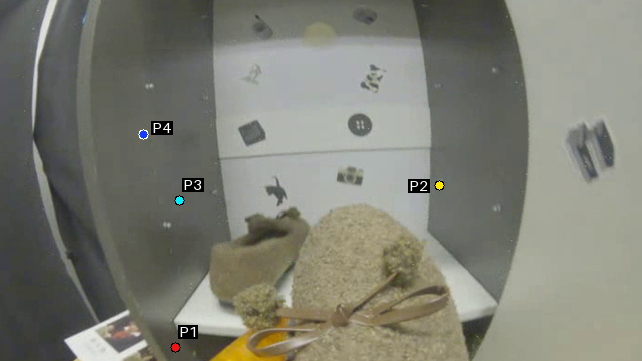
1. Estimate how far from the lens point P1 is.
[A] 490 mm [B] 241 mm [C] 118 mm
B
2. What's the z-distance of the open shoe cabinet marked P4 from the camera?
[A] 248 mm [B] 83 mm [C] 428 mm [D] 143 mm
A
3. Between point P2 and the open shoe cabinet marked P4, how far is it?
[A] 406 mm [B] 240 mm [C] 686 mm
A
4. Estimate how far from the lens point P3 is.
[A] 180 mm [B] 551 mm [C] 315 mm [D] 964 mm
C
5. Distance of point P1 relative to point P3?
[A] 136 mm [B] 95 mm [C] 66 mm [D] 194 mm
D
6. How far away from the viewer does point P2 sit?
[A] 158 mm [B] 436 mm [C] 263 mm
B
